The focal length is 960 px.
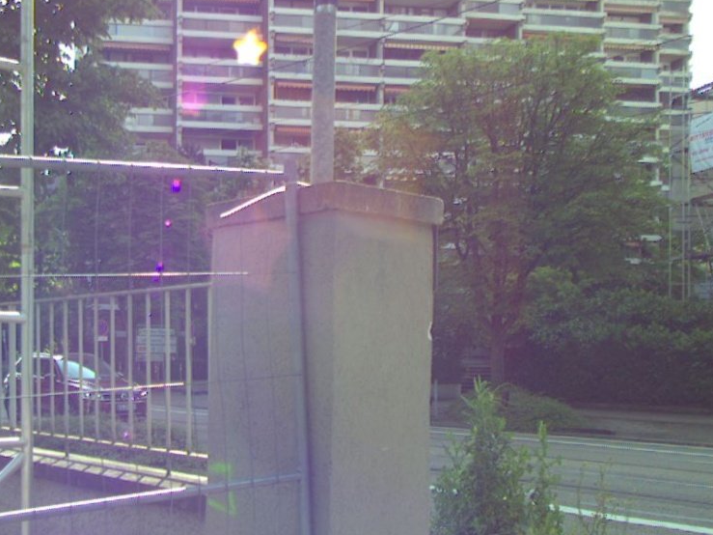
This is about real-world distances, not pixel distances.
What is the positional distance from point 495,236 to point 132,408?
23730 mm

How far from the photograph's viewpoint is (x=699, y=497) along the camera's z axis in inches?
453

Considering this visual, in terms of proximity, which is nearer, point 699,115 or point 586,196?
point 586,196

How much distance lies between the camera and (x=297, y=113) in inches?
126

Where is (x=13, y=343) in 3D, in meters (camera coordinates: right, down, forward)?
(-1.64, 0.34, 4.38)

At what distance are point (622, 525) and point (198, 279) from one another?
7.93 meters

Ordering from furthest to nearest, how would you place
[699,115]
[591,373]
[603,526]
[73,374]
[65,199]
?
[699,115] > [65,199] > [591,373] > [603,526] > [73,374]

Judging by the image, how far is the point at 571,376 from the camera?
3083 cm

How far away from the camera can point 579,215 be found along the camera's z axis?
2566cm

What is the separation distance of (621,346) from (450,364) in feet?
22.2

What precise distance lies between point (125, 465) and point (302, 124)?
1.69 meters

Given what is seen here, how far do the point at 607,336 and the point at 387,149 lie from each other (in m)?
8.33

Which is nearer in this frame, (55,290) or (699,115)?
(55,290)

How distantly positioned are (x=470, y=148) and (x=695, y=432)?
940 cm

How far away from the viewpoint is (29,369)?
4.32 m

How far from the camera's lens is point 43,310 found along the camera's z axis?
4289mm

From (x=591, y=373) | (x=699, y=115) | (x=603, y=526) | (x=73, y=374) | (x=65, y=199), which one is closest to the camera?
(x=73, y=374)

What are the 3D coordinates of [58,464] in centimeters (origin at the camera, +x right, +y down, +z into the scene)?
(-126, 81, 389)

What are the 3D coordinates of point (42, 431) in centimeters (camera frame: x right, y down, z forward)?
(-144, 72, 422)

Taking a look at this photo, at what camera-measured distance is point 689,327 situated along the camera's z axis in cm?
3131

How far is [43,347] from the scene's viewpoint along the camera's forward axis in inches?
168

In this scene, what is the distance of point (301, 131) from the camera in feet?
10.5

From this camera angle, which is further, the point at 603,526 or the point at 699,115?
the point at 699,115
